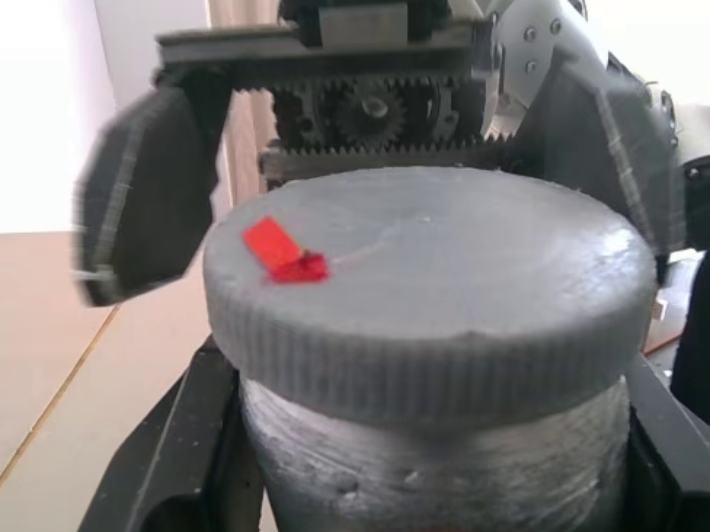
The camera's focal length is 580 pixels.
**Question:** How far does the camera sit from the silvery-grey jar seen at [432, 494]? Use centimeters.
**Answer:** 5.7

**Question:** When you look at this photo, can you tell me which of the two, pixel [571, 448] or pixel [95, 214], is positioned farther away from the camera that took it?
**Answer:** pixel [95, 214]

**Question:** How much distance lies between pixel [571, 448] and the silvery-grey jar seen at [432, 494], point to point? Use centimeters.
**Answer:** 1.5

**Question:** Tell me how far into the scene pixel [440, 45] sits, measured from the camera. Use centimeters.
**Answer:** 12.3

